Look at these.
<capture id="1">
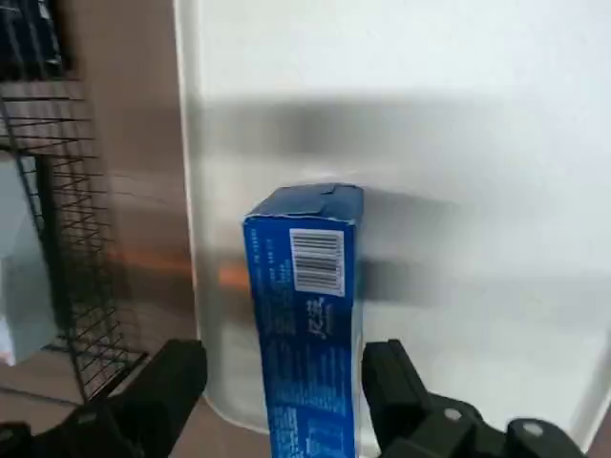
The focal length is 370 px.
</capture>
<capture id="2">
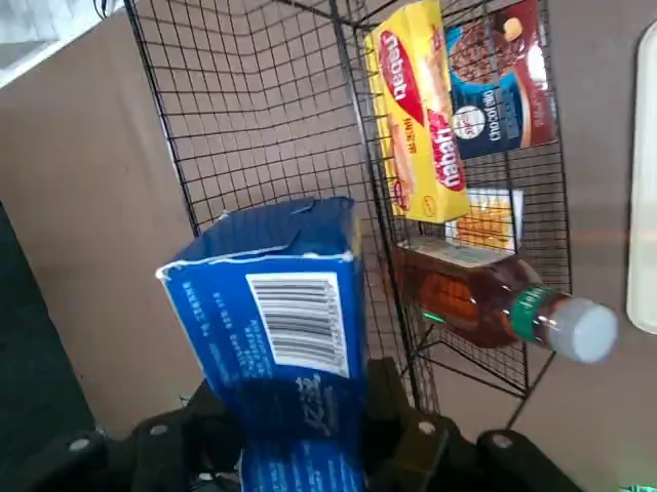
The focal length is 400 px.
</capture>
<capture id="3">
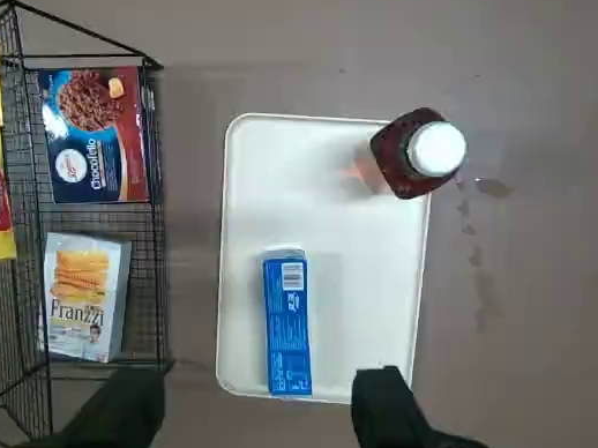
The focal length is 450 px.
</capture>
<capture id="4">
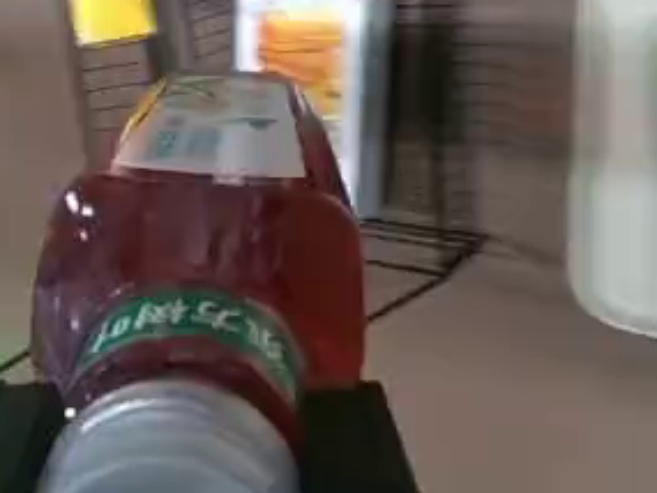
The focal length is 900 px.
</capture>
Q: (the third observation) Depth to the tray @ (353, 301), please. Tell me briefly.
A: 59.6 centimetres, roughly.
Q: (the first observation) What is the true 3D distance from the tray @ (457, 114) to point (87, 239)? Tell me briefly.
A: That's roughly 27.4 centimetres.
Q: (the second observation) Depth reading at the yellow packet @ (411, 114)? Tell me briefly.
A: 37.8 centimetres.
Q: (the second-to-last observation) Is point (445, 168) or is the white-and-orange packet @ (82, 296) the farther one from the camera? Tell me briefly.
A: The white-and-orange packet @ (82, 296), by depth.
